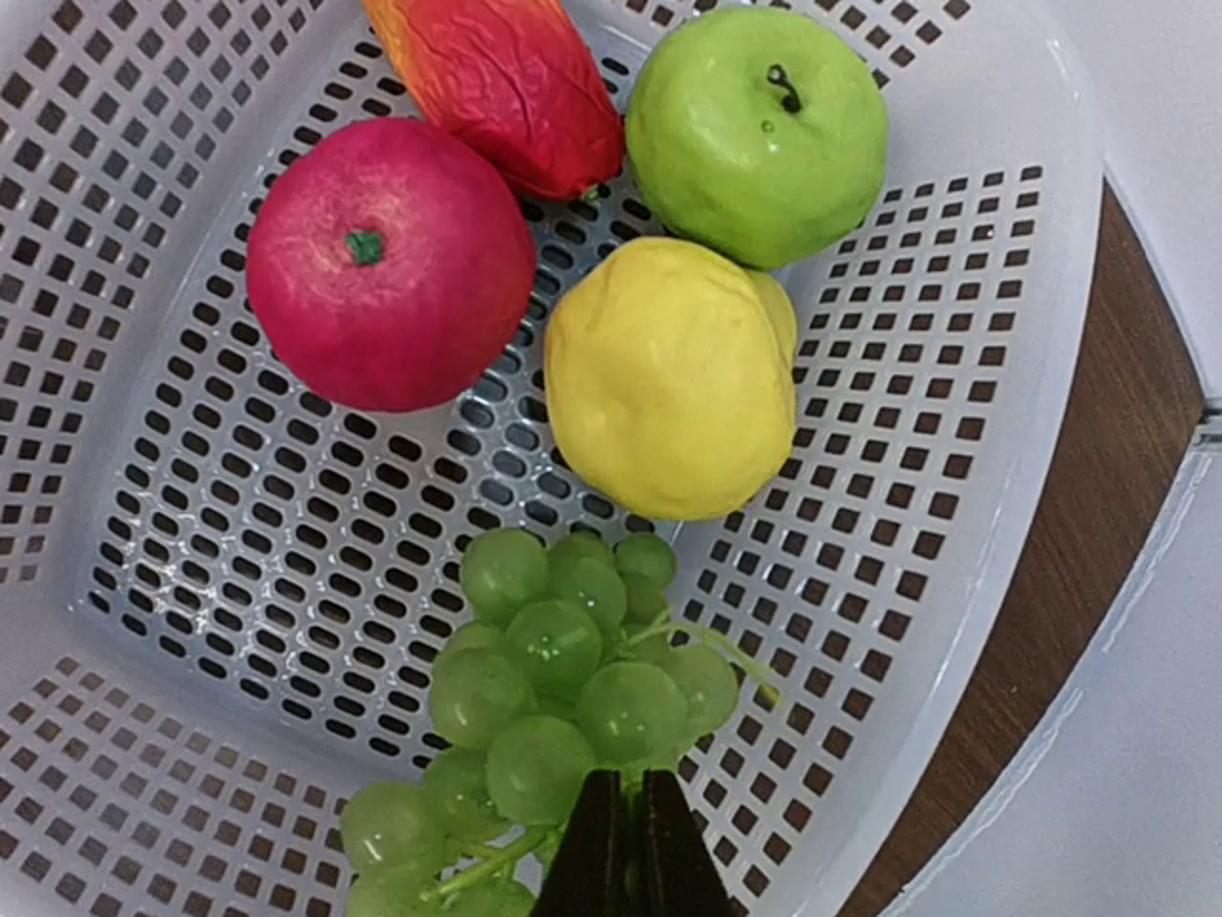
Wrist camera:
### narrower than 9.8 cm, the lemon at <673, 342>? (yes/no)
Yes

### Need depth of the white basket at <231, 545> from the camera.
About 17.8 cm

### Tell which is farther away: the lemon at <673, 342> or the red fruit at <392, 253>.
The lemon

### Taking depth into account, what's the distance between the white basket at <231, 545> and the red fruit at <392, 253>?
About 11.6 cm

